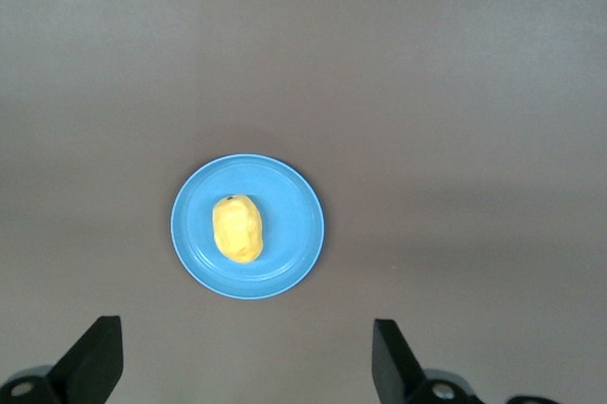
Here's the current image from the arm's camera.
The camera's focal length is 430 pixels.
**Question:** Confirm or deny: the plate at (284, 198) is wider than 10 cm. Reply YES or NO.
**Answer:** YES

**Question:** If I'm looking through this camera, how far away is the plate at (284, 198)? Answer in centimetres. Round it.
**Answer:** around 56 cm

